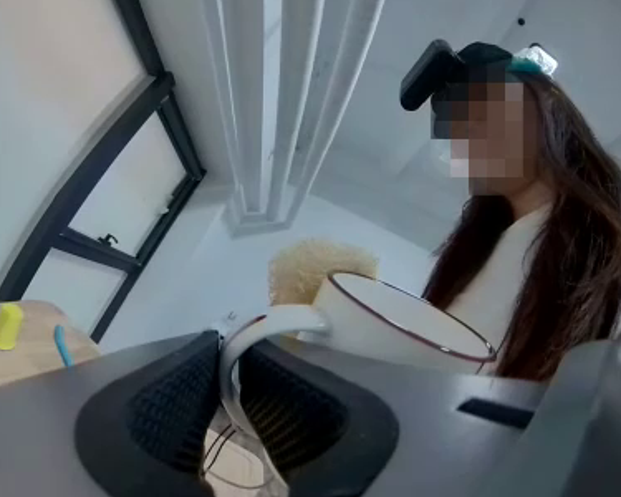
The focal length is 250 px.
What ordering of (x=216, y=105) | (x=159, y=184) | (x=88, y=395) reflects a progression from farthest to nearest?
1. (x=159, y=184)
2. (x=216, y=105)
3. (x=88, y=395)

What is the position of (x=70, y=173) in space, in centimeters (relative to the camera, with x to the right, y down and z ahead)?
(-89.9, -27.2, 63.6)

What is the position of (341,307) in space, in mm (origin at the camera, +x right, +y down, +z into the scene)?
(13, 23, 102)

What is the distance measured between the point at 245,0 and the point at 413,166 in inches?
108.08

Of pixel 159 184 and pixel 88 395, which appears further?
pixel 159 184

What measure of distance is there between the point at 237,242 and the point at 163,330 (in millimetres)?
1190

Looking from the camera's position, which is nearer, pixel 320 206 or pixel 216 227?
pixel 216 227

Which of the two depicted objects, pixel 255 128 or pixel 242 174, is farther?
pixel 242 174

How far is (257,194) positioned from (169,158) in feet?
2.982

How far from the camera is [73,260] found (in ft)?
2.680

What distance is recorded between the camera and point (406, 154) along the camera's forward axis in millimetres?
2860

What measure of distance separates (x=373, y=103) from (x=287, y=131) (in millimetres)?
1522

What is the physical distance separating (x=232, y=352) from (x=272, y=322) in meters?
0.020

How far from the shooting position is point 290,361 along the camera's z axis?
0.087 m

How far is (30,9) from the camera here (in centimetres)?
19.9

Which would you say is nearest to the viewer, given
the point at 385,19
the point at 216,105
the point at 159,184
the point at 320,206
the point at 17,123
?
the point at 17,123

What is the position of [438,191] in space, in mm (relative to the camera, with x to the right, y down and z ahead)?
(1632, -667, 3175)

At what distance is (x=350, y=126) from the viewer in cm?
277.9

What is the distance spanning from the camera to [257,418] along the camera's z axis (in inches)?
3.85

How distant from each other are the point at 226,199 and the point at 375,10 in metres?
1.432

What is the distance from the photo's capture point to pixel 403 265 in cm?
306.3

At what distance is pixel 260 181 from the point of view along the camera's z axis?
6.082ft

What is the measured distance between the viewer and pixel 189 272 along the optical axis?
1.615 m
